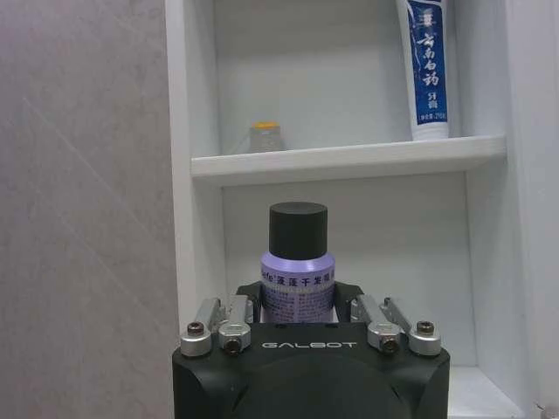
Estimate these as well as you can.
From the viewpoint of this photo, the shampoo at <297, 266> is 18.1 cm away.
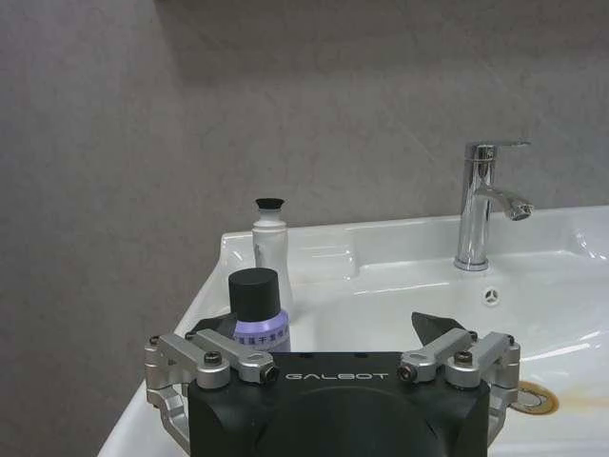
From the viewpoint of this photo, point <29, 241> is 64.9 cm away.
